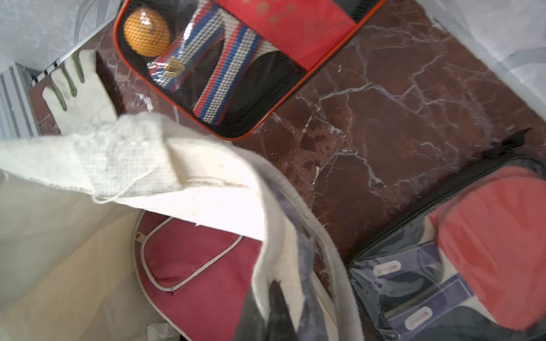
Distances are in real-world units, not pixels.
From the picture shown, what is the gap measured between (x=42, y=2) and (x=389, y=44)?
0.695 m

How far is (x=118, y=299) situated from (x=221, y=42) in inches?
12.67

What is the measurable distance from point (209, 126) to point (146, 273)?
0.210 metres

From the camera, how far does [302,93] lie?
1.243 ft

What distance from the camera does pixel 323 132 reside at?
0.365m

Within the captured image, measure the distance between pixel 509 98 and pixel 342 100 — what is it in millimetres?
222

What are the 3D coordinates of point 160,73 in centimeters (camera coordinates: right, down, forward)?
(-11.8, -9.5, 23.0)

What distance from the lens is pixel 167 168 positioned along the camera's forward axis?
93mm

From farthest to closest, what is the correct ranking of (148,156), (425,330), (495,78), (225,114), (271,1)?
1. (495,78)
2. (425,330)
3. (225,114)
4. (271,1)
5. (148,156)

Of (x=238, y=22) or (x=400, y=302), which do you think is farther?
(x=400, y=302)

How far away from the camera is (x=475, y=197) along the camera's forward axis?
29.9 cm

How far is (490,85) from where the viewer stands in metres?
0.336

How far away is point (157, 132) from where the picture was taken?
0.089 m

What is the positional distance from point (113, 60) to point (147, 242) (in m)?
0.371

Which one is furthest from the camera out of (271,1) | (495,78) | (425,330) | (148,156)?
(495,78)

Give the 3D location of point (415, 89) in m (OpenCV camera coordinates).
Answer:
(0.214, -0.116, 0.351)

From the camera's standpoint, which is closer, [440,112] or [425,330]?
[425,330]

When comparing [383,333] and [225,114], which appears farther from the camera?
[383,333]

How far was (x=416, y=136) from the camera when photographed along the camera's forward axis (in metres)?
0.343

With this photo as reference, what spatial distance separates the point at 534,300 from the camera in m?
0.277

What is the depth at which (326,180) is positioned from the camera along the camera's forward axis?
1.164ft

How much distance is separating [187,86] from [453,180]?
349mm

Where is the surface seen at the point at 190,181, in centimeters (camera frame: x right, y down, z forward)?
(-3.7, 0.4, 10.2)
